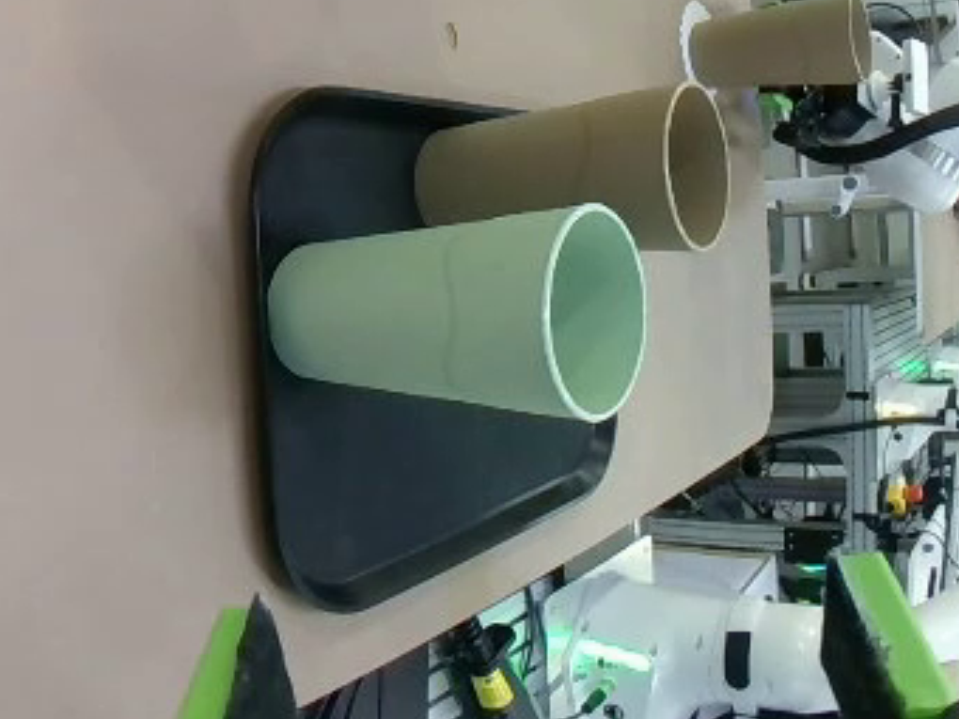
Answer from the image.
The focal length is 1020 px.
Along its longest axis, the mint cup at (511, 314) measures 0.17 metres.
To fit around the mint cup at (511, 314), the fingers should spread 0.07 metres.
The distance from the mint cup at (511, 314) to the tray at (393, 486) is 0.20 metres.
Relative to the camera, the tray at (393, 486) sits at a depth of 0.54 metres.
